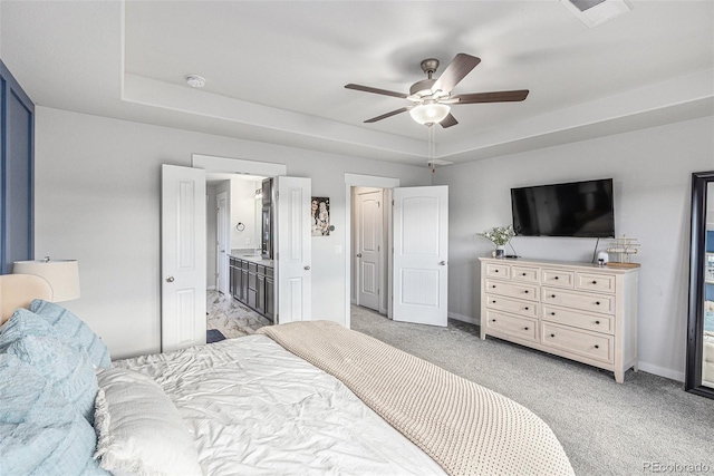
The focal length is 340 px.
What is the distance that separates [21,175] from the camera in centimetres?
244

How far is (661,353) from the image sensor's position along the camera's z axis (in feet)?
10.9

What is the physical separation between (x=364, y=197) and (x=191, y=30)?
4.15 meters

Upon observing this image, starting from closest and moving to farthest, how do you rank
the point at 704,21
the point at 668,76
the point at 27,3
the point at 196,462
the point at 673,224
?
the point at 196,462 < the point at 27,3 < the point at 704,21 < the point at 668,76 < the point at 673,224

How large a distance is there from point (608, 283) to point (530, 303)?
80 centimetres

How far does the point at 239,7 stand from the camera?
1.92m

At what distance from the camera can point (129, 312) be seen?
320 centimetres

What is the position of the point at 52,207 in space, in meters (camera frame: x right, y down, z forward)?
(-2.55, -0.25, 2.87)

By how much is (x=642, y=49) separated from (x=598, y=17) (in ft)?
2.48

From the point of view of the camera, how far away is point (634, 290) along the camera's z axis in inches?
132

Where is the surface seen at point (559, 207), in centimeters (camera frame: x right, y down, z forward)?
(234, -35, 396)

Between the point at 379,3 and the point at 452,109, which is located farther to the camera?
the point at 452,109

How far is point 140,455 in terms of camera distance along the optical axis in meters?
0.92

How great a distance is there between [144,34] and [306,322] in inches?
88.7

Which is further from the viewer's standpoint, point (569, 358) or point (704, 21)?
point (569, 358)

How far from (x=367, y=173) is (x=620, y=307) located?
3.27 meters

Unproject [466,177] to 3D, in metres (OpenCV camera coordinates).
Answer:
(1.64, -0.90, 5.11)

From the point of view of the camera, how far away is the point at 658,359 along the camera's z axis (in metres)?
3.33

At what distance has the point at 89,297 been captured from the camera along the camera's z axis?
119 inches

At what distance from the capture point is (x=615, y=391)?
9.66 ft

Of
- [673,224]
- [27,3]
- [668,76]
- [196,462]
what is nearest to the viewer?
[196,462]

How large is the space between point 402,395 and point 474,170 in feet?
13.6

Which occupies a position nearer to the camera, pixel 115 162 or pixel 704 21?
pixel 704 21
